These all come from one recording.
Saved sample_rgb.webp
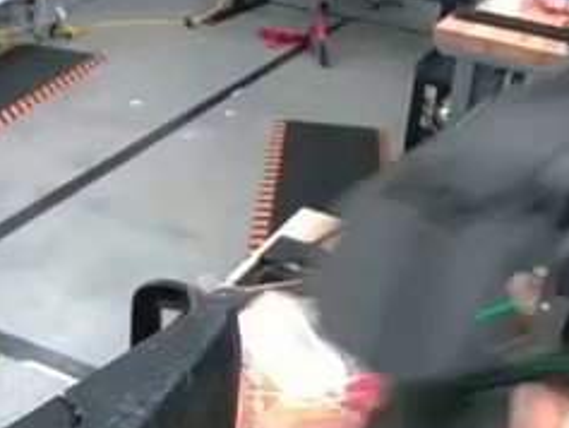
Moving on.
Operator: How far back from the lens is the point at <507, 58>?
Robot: 2.31 m
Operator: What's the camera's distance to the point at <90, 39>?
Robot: 5.19 m
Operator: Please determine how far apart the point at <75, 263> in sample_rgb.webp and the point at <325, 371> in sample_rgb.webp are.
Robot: 2.27 m
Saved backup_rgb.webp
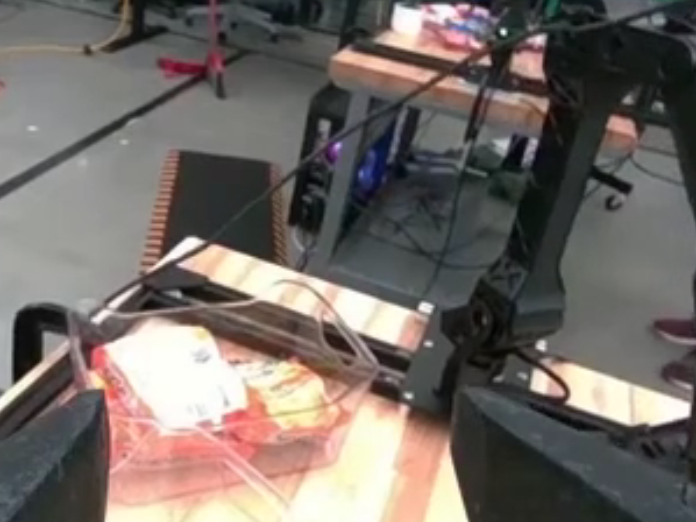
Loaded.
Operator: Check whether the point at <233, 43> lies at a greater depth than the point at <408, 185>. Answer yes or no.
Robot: yes
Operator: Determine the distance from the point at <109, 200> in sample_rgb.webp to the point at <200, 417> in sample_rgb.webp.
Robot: 3.31 m
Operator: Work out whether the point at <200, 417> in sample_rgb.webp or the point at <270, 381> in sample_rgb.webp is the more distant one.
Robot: the point at <270, 381> in sample_rgb.webp
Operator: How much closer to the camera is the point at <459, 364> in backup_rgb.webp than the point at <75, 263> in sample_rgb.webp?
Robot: 2.05 m
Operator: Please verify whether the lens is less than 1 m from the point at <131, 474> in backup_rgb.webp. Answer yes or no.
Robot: yes
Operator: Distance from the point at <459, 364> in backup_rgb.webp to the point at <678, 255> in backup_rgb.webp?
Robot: 3.33 m
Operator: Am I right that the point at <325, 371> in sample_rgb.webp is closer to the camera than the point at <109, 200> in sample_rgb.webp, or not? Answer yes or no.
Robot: yes
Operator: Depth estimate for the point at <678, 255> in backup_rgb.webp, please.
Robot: 3.85 m
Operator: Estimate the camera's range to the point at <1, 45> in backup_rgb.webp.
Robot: 5.14 m
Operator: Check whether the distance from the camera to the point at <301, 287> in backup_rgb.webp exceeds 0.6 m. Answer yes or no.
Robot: yes
